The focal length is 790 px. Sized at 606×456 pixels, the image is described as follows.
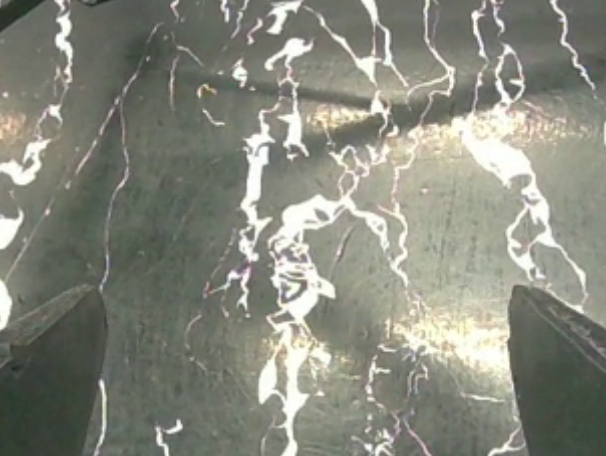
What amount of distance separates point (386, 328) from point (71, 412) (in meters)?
0.188

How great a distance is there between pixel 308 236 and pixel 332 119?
0.171ft

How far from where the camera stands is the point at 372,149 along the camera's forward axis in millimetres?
327

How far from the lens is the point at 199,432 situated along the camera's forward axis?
306 mm

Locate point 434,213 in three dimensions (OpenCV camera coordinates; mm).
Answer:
(52, -6, 314)

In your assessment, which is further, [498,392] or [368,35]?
[368,35]

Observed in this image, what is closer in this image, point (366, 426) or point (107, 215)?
point (366, 426)

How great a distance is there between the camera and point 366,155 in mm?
327

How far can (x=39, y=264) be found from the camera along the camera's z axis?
34.0 cm

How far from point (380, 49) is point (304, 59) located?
0.034 metres

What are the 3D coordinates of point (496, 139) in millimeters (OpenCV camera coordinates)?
(79, -36, 319)

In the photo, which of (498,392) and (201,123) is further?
(201,123)

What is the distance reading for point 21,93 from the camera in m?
0.369

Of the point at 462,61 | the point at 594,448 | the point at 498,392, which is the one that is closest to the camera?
the point at 594,448

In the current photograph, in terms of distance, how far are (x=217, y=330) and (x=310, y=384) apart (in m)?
0.043

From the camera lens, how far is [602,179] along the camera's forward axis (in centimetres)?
30.6

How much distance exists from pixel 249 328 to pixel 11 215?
123mm

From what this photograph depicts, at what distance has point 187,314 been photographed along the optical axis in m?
0.321

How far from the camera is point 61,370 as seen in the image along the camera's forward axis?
124 millimetres

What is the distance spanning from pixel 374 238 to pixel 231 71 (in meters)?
0.102

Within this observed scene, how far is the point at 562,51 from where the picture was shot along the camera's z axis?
0.325 meters

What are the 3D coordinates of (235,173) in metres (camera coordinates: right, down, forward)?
(-0.029, -0.023, 0.336)

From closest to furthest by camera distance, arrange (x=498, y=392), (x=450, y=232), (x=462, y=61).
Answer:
(x=498, y=392) → (x=450, y=232) → (x=462, y=61)
